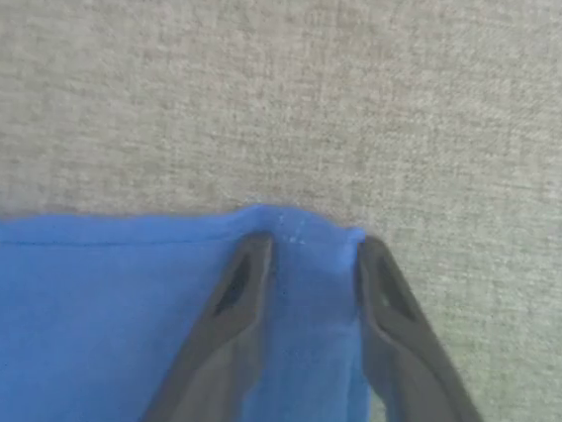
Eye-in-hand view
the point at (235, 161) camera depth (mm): 102
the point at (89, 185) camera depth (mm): 103
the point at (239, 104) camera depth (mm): 102
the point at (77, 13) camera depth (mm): 102
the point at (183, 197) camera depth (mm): 103
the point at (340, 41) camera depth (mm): 103
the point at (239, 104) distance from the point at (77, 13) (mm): 39
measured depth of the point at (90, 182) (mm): 103
